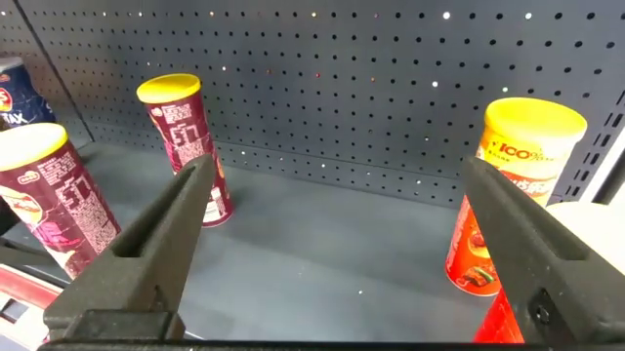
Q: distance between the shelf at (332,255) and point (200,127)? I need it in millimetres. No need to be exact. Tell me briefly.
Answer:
My estimate is 222mm.
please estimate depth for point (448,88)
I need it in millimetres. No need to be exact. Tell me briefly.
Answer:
Around 364mm.
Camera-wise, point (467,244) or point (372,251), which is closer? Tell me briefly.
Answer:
That's point (467,244).
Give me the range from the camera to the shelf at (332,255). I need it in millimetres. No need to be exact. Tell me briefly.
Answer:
Its depth is about 397mm.
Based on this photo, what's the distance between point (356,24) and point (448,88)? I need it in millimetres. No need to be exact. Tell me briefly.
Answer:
127mm or so.
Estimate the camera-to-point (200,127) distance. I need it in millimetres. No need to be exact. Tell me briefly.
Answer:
Point (200,127) sits about 376mm away.
